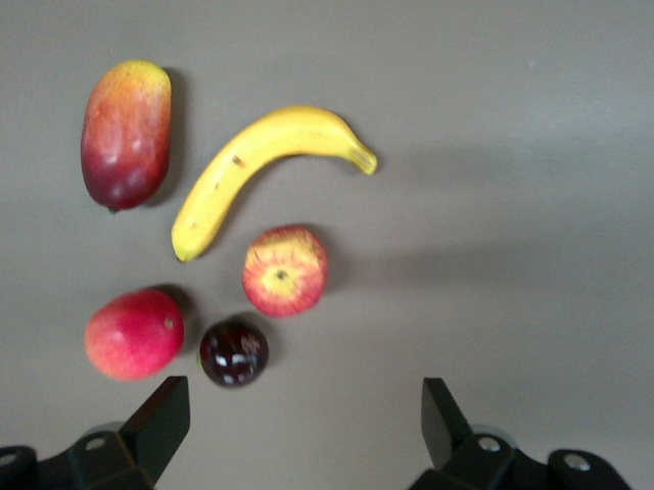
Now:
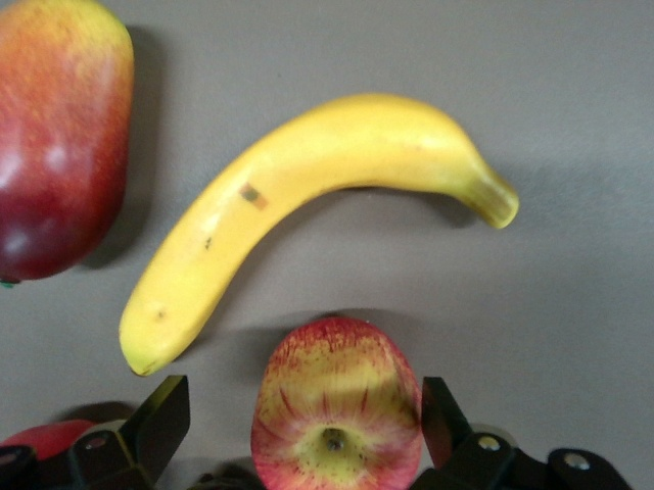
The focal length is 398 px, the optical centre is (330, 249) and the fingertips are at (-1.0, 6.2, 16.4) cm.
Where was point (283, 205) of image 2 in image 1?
[254, 166]
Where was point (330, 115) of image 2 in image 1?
[275, 118]
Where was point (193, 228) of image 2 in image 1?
[208, 179]
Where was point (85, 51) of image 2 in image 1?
[150, 91]
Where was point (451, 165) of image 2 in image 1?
[338, 142]
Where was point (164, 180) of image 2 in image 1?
[188, 154]
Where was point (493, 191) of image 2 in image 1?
[360, 154]
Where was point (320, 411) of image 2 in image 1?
[272, 260]
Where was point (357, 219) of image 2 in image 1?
[296, 173]
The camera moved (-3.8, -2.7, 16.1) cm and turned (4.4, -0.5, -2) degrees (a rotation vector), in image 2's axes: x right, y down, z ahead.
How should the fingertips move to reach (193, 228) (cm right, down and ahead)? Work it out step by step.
In image 1: (208, 179)
Lens distortion: small, but the parallax is too slight for a reliable depth
Estimated depth ≈ 16.0 cm
Right of the camera = (x − centre x) × depth ÷ focal length = (193 − 330) × 16.0 ÷ 398 = -5.5 cm
Down from the camera = (y − centre y) × depth ÷ focal length = (228 − 249) × 16.0 ÷ 398 = -0.8 cm
From the fingertips = (right, down, depth) − fingertips = (-5.5, -0.8, 16.0) − (-1.0, 6.2, 16.4) = (-4.5, -7.0, -0.4) cm
Between the fingers? no
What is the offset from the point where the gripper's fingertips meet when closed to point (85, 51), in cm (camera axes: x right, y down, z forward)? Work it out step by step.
In image 1: (150, 91)
Lens distortion: small
With the camera's turn undone = (150, 91) rotated by (-4.4, 0.5, 2) degrees = (164, 120)
Parallax in x = 164 − 85 = 79 px
Pixels from centre = 164 − 330 = -166 px
Depth = (focal length × move right − pixels from centre × move ahead) ÷ parallax = (398 × (-3.8) − (-166) × 16.1) ÷ 79 = (-1512.4 − (-2672.6)) ÷ 79 = 1160.2 ÷ 79 = 14.7 cm
Right of the camera ≈ -9.2 cm
Down from the camera ≈ -7.4 cm
From the fingertips = (right, down, depth) − fingertips = (-9.2, -7.4, 14.7) − (-1.0, 6.2, 16.4) = (-8.2, -13.6, -1.7) cm
Between the fingers? no
